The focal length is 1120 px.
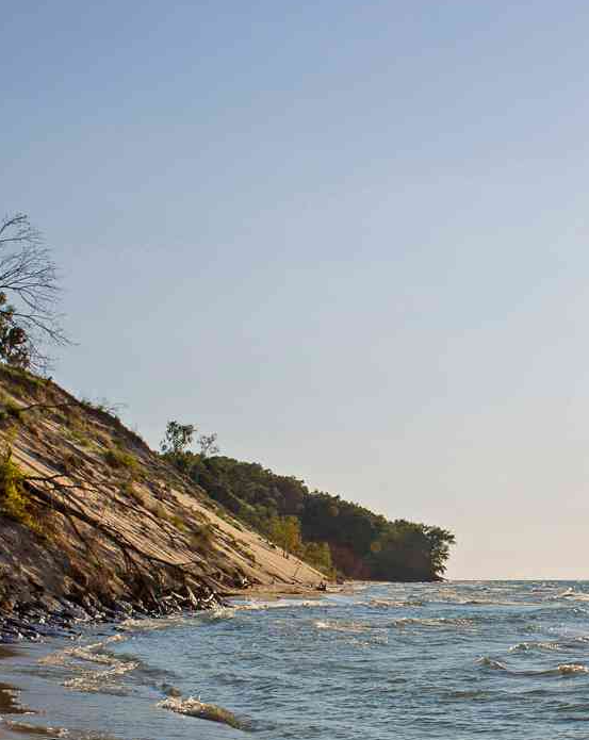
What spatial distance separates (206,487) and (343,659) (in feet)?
141

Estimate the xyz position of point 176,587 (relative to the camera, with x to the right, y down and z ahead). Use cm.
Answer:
(-332, 612, 3142)

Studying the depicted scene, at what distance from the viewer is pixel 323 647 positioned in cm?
2337

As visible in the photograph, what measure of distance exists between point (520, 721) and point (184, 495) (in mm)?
32959

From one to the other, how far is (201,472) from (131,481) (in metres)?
30.4

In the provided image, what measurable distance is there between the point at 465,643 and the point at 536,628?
662cm

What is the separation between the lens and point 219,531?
143ft

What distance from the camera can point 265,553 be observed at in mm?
47138

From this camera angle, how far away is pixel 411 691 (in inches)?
672

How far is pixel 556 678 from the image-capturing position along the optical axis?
1892cm

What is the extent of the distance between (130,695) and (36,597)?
10.1m

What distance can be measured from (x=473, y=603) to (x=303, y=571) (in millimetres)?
7743

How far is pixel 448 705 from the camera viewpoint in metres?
15.6

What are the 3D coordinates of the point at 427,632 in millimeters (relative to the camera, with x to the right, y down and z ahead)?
(3534, 7026, 29259)

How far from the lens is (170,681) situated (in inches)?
642

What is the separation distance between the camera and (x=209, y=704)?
14292mm

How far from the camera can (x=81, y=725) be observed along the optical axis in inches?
462

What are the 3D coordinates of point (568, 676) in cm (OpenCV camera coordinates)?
(488, 546, 1924)
